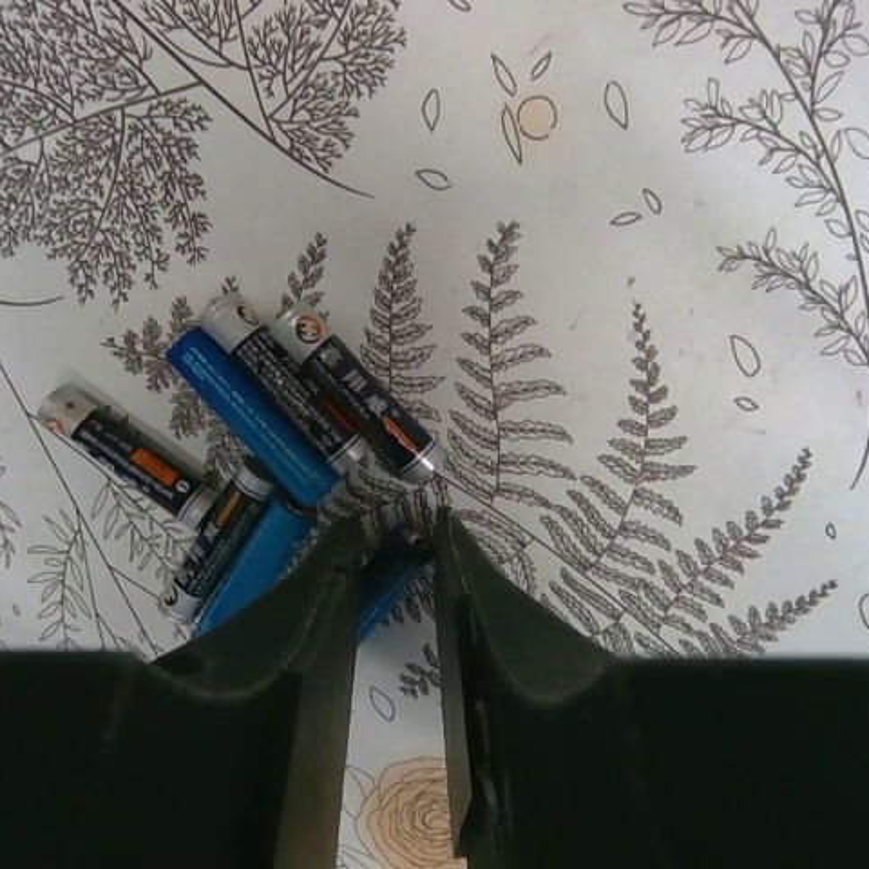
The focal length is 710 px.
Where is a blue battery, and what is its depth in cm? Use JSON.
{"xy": [196, 357], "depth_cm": 14.2}
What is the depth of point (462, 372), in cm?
14.3
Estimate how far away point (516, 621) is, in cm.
9.1
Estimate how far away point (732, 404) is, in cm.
13.5
